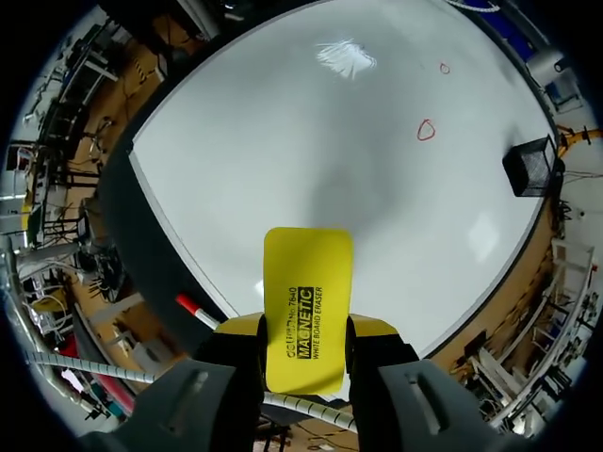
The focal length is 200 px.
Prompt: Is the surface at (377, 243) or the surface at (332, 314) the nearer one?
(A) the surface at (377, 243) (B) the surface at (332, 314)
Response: (B) the surface at (332, 314)

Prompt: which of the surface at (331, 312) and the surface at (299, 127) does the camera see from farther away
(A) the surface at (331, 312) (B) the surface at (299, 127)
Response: (B) the surface at (299, 127)

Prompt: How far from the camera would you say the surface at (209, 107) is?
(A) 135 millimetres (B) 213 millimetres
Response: (B) 213 millimetres

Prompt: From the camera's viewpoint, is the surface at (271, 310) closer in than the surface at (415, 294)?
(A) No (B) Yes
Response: (B) Yes

